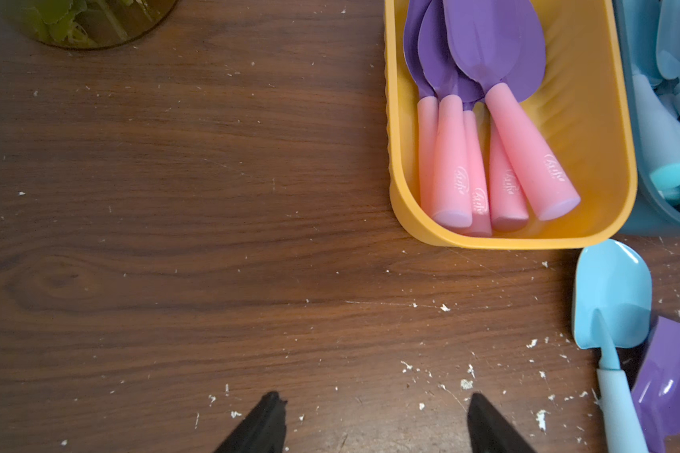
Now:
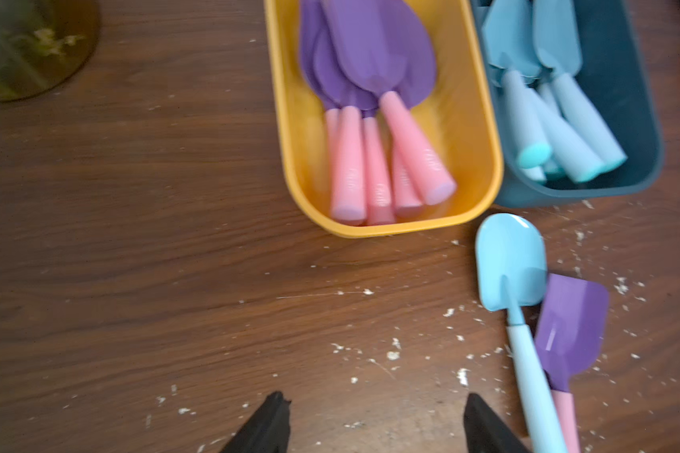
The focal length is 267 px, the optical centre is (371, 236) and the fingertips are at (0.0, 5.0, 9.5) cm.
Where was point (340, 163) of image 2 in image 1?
[441, 159]
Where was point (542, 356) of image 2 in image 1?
[637, 410]
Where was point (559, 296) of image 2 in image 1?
[663, 342]
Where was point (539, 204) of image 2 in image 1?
[651, 233]
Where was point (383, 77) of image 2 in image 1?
[489, 67]
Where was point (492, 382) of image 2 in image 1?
[574, 431]
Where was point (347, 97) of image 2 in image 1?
[447, 85]
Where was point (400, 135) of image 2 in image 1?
[512, 134]
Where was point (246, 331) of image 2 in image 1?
[308, 335]
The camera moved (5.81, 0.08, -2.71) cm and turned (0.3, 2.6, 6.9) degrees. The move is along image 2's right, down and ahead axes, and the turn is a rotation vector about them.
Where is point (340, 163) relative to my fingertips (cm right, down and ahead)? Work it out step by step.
Match in image 1: (441, 159)
Lens distortion: small
Without the rotation = (441, 159) rotated by (-0.3, -2.6, -6.9) degrees = (419, 154)
Shift in x = 419 - 340 = 79 px
Pixels from centre = 419 - 371 = 48 px
Depth = (focal length * move right - pixels from centre * move ahead) / shift = (267 * 5.81 - 48 * (-2.71)) / 79 = (1551.27 - (-130.08)) / 79 = 1681.35 / 79 = 21.3 cm
Right of the camera ~ -2.5 cm
Down from the camera ~ -5.5 cm
From the fingertips = (right, down, depth) - fingertips = (-2.5, -5.5, 21.3) - (0.0, 5.0, 9.5) = (-2.5, -10.5, 11.8) cm
Is that point where the fingertips would close? no
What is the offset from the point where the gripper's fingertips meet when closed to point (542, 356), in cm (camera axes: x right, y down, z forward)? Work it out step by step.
Match in image 1: (637, 410)
Lens distortion: small
Without the rotation = (637, 410) rotated by (-0.3, -2.6, -6.9) degrees = (633, 373)
Shift in x = 633 - 542 = 91 px
Pixels from centre = 633 - 371 = 262 px
Depth = (focal length * move right - pixels from centre * move ahead) / shift = (267 * 5.81 - 262 * (-2.71)) / 91 = (1551.27 - (-710.02)) / 91 = 2261.29 / 91 = 24.8 cm
Right of the camera ~ 15.9 cm
Down from the camera ~ 10.4 cm
From the fingertips = (right, down, depth) - fingertips = (15.9, 10.4, 24.8) - (0.0, 5.0, 9.5) = (15.9, 5.4, 15.3) cm
Is that point where the fingertips would close? no
